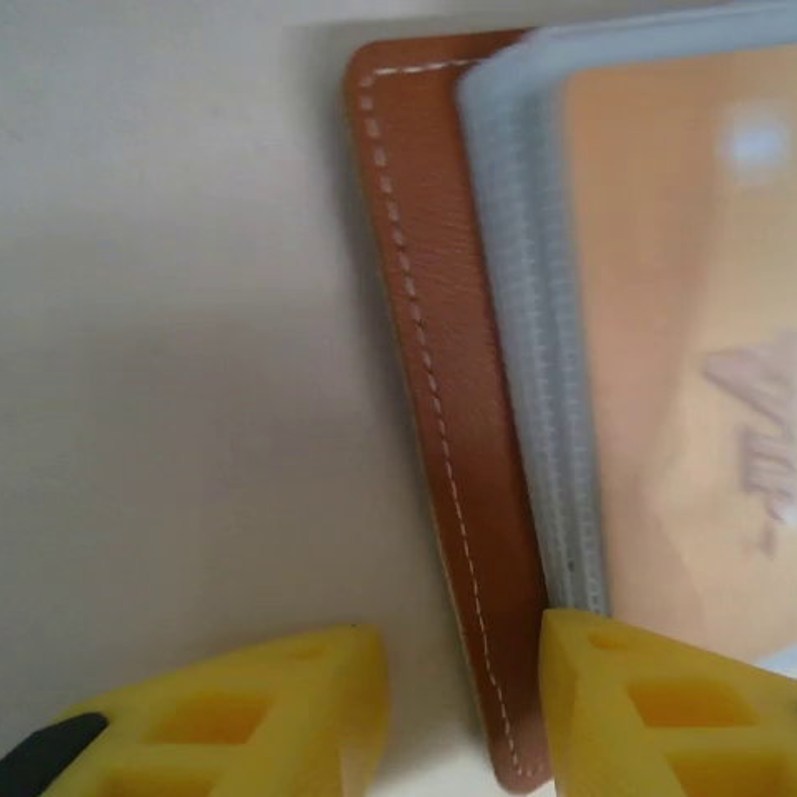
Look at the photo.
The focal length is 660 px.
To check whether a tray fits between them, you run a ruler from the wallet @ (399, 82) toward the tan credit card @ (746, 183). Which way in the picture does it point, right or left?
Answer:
right
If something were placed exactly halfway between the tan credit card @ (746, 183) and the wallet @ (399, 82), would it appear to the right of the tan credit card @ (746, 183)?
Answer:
no
